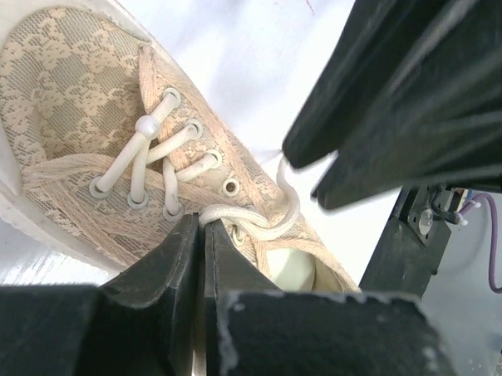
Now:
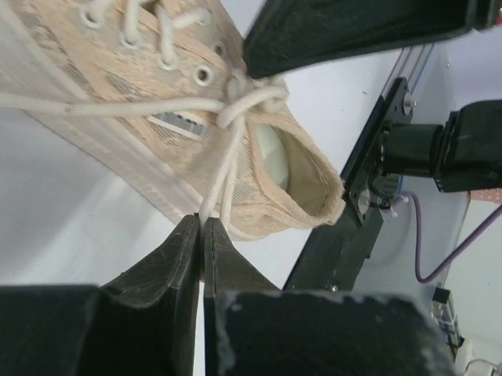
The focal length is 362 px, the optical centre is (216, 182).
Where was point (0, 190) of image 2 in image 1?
hidden
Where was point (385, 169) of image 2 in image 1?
[448, 185]
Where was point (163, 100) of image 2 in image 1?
hidden
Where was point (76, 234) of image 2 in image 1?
hidden
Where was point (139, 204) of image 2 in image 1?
hidden
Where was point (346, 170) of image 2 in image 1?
[403, 194]
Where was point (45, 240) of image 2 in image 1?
hidden
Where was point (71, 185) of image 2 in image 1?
hidden
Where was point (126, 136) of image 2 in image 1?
hidden
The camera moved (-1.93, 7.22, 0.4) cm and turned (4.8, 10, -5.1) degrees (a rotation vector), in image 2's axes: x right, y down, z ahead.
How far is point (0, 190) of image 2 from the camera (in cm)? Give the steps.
Match in image 1: hidden, so can't triangulate
Depth ≈ 15.9 cm
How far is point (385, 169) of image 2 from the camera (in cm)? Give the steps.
Match in image 1: (448, 185)
Lens distortion: small
Without the rotation = (448, 185) rotated by (-4.8, -10, 5.1) degrees = (366, 230)
Disparity in y = 230 − 169 = 61 px
Pixels from centre = 230 − 182 = 48 px
Depth = (focal length × move down − pixels from centre × move ahead) / disparity = (362 × 7.22 − 48 × 0.4) / 61 = (2613.64 − 19.2) / 61 = 2594.44 / 61 = 42.5 cm
